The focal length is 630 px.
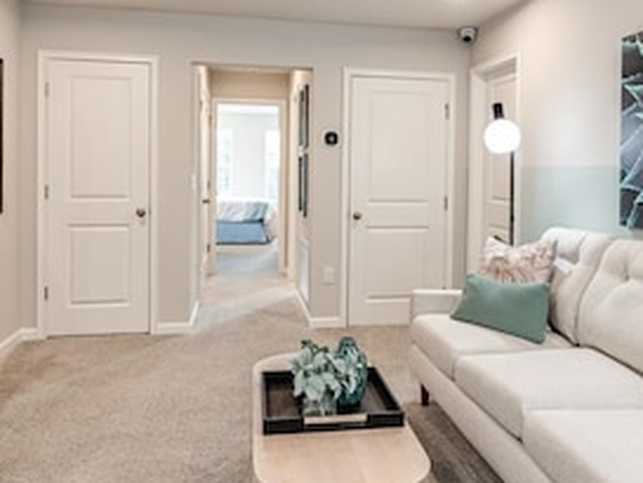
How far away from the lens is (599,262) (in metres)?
2.94

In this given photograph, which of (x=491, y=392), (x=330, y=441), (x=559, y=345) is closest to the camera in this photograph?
(x=330, y=441)

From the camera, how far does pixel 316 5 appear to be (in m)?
4.38

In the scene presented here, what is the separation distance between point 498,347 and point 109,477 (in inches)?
67.7

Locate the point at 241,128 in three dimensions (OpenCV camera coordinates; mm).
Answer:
(-1445, -2119, 11492)

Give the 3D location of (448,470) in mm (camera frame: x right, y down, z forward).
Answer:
(542, 941, 2756)

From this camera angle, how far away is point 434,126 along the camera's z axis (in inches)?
202

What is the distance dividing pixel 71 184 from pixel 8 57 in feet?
3.21

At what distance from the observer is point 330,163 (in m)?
5.07

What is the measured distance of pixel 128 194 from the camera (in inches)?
189

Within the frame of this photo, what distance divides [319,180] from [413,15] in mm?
1490

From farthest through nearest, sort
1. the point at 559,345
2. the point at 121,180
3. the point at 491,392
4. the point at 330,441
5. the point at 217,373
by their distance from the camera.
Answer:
1. the point at 121,180
2. the point at 217,373
3. the point at 559,345
4. the point at 491,392
5. the point at 330,441

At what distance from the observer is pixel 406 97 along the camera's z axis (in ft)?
16.7

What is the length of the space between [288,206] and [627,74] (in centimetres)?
477

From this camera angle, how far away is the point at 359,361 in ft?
7.03

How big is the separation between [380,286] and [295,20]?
2.25 meters

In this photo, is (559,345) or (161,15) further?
(161,15)

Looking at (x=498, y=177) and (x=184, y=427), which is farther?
(x=498, y=177)

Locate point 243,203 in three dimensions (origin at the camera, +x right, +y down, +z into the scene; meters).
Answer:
(-1.21, -0.64, 10.05)

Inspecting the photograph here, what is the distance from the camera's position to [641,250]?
2.66 m

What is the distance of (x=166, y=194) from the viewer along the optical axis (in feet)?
16.0

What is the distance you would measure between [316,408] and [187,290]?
3091 millimetres

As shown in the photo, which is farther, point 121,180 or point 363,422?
point 121,180
